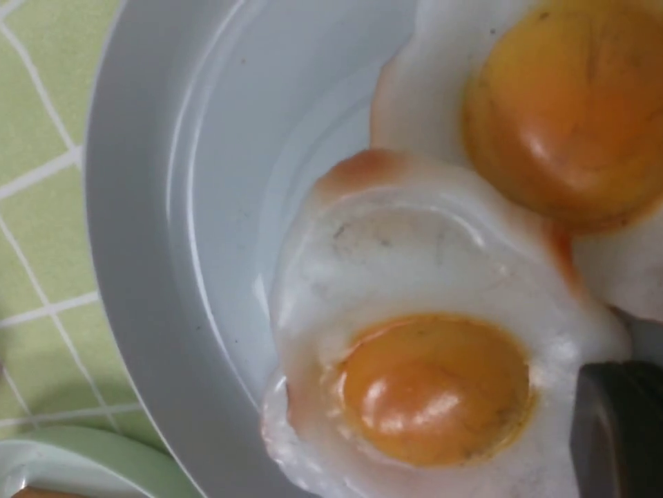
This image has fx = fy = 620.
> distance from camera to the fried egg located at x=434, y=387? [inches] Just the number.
4.3
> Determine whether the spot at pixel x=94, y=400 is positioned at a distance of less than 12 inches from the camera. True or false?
true
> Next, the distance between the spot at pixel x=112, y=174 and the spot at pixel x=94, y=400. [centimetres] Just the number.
10.8
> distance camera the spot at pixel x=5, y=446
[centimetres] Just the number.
23.1
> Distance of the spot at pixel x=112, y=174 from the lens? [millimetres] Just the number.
152
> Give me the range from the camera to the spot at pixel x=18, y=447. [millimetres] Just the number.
243
